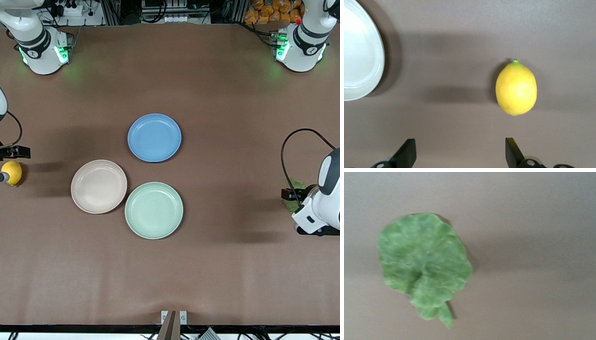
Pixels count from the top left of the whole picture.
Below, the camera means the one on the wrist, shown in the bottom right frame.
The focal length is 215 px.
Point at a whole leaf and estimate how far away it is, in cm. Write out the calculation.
Position in the image: (424, 262)
Endpoints: (387, 225), (457, 291)
Size in pixels = √((457 − 387)² + (291 − 225)²) = 96 px
Physical size ≈ 11.0 cm
Distance = focal length × physical size / size in pixels = 215 × 11.0 / 96 = 24.6 cm
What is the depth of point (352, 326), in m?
0.319
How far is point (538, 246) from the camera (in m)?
0.227
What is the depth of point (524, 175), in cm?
19.4
